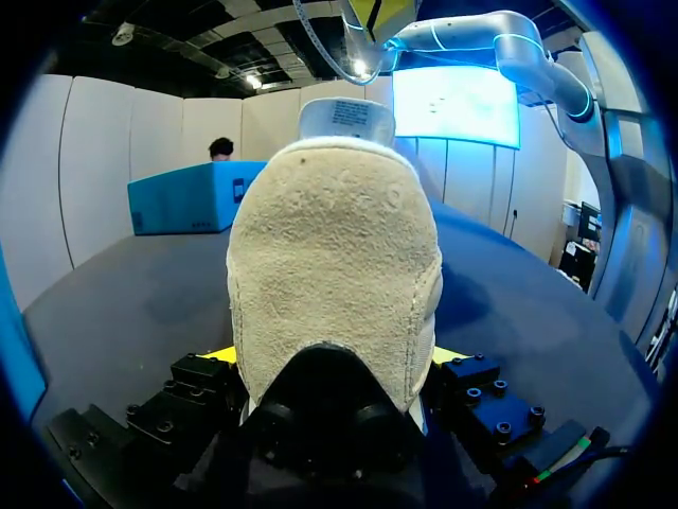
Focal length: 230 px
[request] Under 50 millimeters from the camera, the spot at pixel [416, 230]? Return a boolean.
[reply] false
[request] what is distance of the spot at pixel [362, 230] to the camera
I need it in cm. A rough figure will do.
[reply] 7 centimeters
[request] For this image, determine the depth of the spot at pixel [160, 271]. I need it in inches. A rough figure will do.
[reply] 9 inches
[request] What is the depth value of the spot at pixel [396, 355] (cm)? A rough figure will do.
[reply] 7 centimeters
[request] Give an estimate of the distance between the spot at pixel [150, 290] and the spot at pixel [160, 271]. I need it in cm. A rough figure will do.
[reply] 5 centimeters
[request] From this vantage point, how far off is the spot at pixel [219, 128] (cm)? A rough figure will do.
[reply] 209 centimeters
